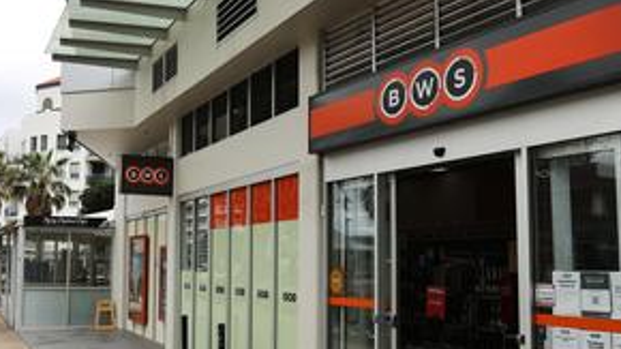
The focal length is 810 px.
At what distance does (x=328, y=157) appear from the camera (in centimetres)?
880

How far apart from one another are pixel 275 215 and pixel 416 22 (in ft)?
11.3

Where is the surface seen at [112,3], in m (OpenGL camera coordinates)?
(-2.84, 2.46, -11.28)

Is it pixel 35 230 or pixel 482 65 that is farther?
pixel 35 230

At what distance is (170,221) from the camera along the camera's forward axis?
14316mm

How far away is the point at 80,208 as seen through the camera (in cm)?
5663

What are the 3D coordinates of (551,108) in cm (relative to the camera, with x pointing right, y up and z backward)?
(164, 47, -593)

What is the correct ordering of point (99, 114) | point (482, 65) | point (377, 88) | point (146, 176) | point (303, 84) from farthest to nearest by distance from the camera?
point (99, 114) → point (146, 176) → point (303, 84) → point (377, 88) → point (482, 65)

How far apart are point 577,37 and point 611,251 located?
137 centimetres

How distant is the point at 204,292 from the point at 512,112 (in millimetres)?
7229

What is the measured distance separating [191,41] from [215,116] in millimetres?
1254

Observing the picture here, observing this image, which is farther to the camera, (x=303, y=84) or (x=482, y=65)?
(x=303, y=84)

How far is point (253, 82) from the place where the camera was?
1093 cm

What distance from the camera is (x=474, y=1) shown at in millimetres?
6746

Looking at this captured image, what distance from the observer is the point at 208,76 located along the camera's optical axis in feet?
36.5

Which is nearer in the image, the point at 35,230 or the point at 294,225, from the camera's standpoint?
the point at 294,225

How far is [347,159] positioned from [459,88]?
2.07 m

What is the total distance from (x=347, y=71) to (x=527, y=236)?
309 cm

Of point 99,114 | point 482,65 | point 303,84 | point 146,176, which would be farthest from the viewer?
point 99,114

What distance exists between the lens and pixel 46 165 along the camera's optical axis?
44.8m

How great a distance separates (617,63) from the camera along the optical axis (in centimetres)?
521

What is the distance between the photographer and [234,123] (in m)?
11.5

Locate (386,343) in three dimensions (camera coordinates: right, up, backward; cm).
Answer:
(67, -155, -774)
